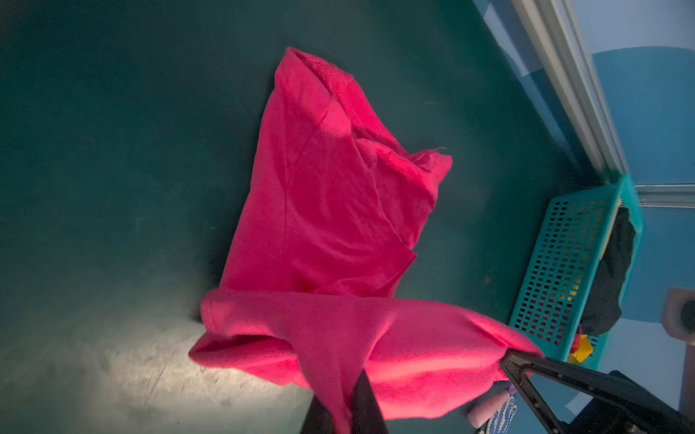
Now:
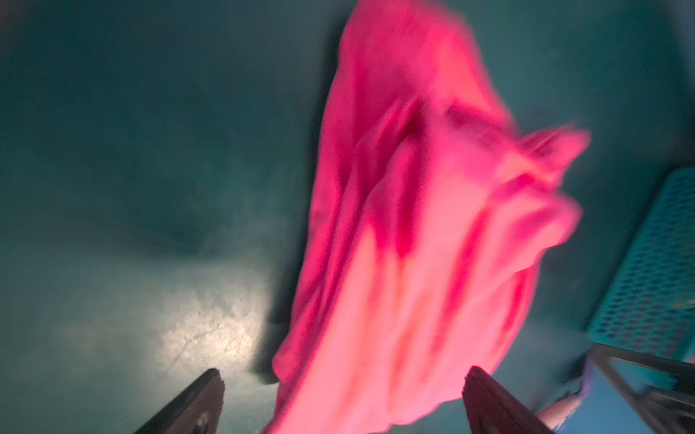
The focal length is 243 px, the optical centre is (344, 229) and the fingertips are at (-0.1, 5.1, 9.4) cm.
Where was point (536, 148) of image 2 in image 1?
[416, 160]
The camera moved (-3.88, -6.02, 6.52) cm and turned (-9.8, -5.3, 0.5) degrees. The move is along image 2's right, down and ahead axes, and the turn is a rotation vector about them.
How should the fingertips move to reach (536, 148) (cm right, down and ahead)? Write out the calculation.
In image 1: (416, 160)
Lens distortion: small
Without the rotation = (416, 160) rotated by (9.8, 5.3, -0.5) degrees = (446, 108)
Shift in x = 446 - 536 = -90 px
Pixels from centre = 446 - 344 = 102 px
Depth = (focal length * move right - pixels from centre * move ahead) / shift = (243 * (-3.88) - 102 * 6.52) / (-90) = (-942.84 - 665.04) / (-90) = -1607.88 / (-90) = 17.9 cm
Right of the camera ≈ 14.2 cm
Down from the camera ≈ -5.6 cm
From the fingertips = (right, down, depth) - fingertips = (14.2, -5.6, 17.9) - (-0.1, 5.1, 9.4) = (14.3, -10.7, 8.5) cm
Would closing now pinch that exact spot? no
